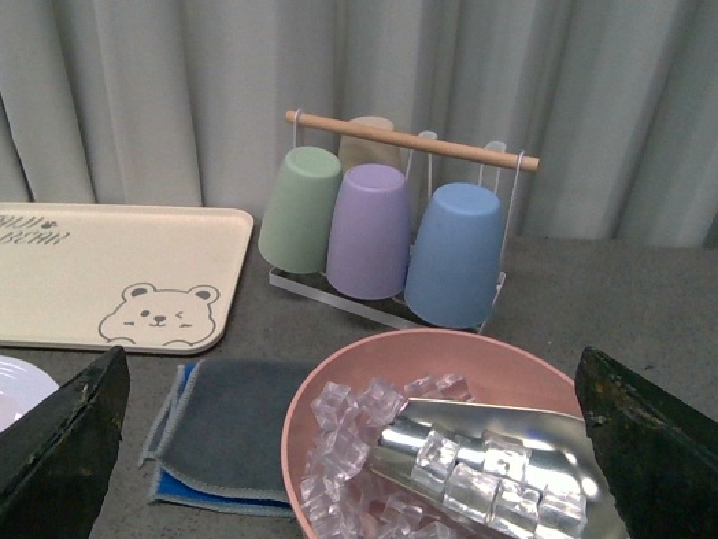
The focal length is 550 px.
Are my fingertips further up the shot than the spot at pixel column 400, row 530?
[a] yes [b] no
[a]
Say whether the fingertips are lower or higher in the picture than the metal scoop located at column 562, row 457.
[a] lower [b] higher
[b]
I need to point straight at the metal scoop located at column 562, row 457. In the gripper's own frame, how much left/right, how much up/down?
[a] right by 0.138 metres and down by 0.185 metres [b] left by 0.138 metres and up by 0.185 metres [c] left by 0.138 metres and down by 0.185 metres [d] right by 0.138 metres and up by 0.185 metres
[a]
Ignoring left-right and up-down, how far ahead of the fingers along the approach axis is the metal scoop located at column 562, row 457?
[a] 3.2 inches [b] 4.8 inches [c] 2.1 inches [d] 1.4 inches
[b]
